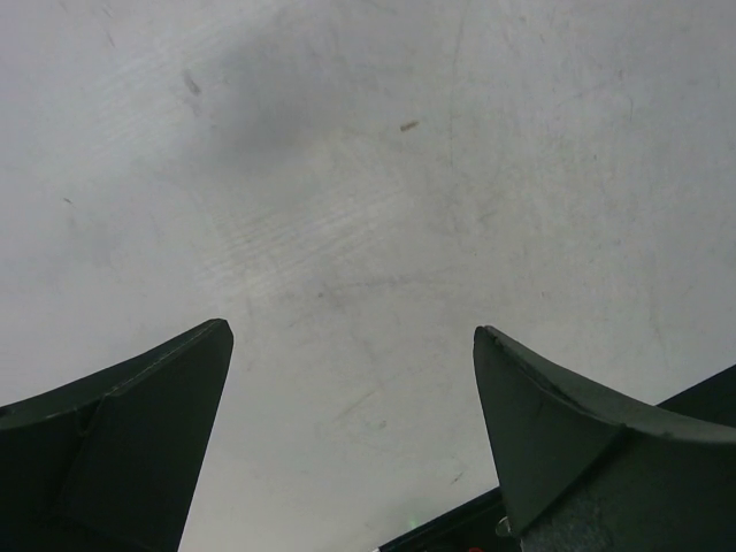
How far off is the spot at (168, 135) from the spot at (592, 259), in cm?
Straight line: 30.9 centimetres.
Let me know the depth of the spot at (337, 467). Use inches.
Looks like 14.9 inches.
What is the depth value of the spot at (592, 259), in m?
0.349 metres or so.
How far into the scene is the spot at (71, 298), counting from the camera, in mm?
Around 273 millimetres.
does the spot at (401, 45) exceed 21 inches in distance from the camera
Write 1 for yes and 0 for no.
0
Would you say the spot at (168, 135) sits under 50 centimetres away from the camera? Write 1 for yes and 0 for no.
1
